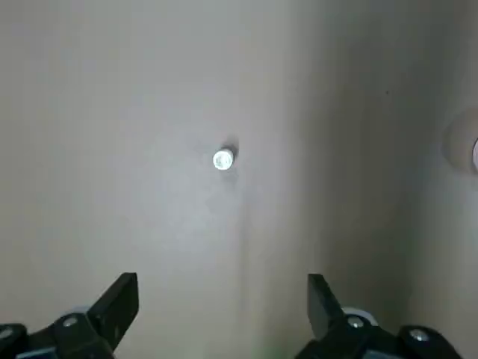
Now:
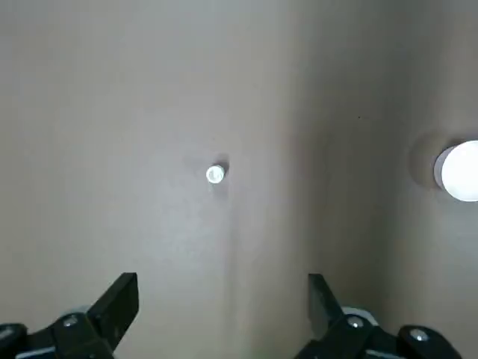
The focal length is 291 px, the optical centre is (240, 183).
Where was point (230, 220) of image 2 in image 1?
[240, 209]
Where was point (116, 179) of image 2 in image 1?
[114, 165]
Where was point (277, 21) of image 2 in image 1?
out of view
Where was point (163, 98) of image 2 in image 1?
[164, 73]
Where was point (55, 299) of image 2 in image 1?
[58, 290]
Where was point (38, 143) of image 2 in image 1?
[29, 127]
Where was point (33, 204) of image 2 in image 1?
[29, 193]
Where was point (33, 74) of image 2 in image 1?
[17, 48]
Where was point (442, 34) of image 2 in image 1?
out of view
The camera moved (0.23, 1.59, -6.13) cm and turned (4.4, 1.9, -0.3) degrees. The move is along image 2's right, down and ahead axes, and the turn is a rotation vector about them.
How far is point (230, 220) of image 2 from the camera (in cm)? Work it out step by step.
In image 1: (240, 209)
Lens distortion: small
Corrected for the turn = (240, 209) rotated by (-4.4, -1.9, 0.3) degrees = (230, 232)
Shift in y = 232 − 220 = 12 px
Pixels from centre = 232 − 183 = 49 px
Depth = (focal length × move down − pixels from centre × move ahead) ÷ shift = (291 × 1.59 − 49 × (-6.13)) ÷ 12 = (462.69 − (-300.37)) ÷ 12 = 763.06 ÷ 12 = 63.6 cm
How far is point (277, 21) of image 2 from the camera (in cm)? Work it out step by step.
In image 1: out of view, so can't triangulate
Estimated depth ≈ 56.9 cm
